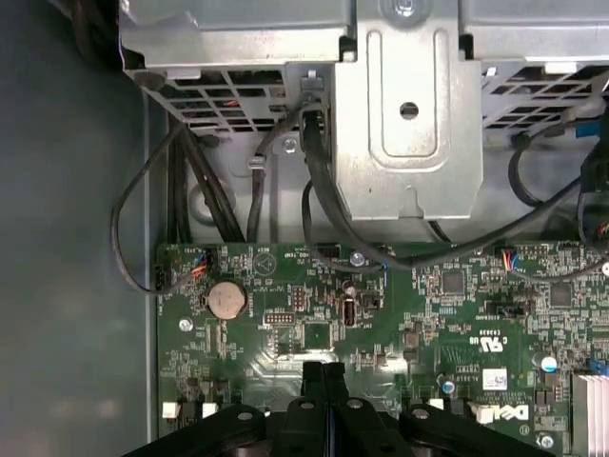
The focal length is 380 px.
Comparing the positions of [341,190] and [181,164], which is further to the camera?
[181,164]

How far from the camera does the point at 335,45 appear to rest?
126 millimetres

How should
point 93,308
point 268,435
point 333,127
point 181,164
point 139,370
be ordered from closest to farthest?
point 268,435 → point 333,127 → point 93,308 → point 139,370 → point 181,164

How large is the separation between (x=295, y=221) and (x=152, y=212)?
0.079m

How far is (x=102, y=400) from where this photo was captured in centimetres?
15.9

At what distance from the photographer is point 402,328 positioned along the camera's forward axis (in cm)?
20.4

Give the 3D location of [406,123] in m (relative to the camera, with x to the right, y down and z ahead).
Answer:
(0.034, -0.036, 0.123)

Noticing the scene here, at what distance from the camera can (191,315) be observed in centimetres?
20.7

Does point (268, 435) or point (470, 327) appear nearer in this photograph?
point (268, 435)

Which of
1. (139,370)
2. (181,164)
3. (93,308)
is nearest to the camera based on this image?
(93,308)

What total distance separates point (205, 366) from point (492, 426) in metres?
0.160

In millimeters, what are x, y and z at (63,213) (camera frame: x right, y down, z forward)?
(-86, -7, 135)

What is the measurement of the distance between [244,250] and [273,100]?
3.26 inches

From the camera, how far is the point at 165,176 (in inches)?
8.70

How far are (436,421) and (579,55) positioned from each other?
12.7cm

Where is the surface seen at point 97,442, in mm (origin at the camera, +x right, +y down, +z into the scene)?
(-85, 87, 154)

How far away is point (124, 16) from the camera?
127 mm

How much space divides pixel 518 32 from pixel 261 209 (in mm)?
147

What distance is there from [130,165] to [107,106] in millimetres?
30

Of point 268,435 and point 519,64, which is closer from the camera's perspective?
point 268,435

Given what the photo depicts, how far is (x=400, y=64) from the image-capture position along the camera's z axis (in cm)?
12.4

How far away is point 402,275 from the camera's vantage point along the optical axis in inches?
8.06

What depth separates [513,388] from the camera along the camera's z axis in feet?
0.664
